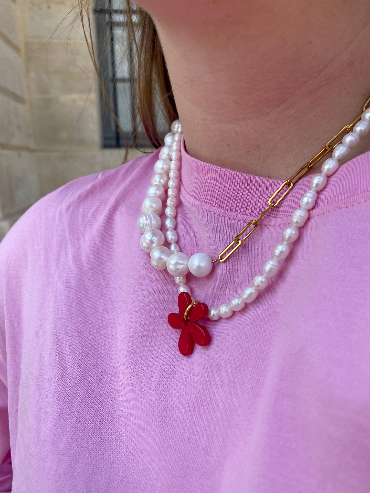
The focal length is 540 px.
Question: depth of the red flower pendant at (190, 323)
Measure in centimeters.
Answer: 25.0 cm

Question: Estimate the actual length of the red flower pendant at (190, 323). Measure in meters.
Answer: 0.029 m

